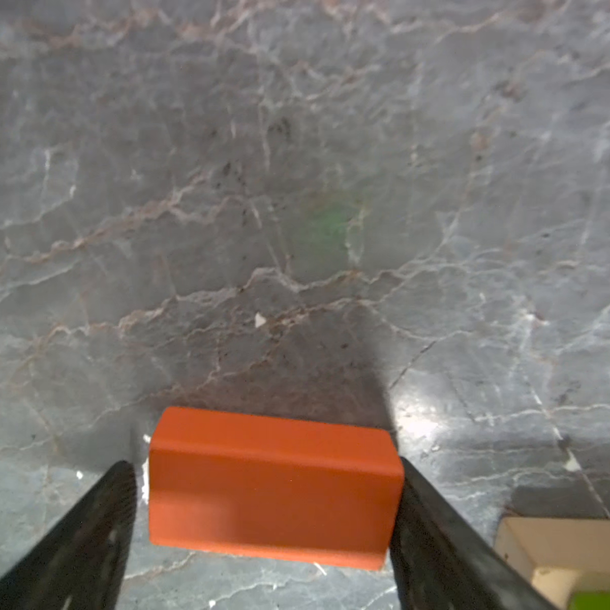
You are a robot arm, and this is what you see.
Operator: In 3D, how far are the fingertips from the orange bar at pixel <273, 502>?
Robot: 15 mm.
